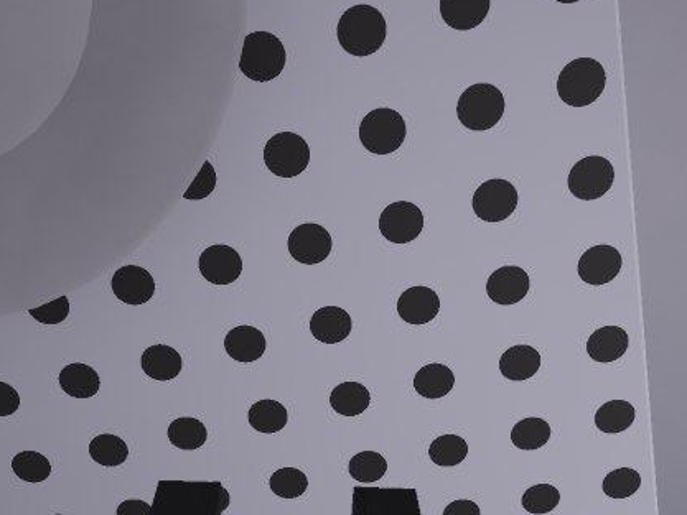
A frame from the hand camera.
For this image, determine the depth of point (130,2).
24.1 cm.
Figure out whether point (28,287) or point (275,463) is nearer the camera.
Point (28,287).
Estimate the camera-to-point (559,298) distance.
29.8 cm.
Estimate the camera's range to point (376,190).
27.7 cm.
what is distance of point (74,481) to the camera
31.7 cm.
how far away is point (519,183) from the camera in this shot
28.0 cm.
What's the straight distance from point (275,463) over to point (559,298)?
13.7 cm.
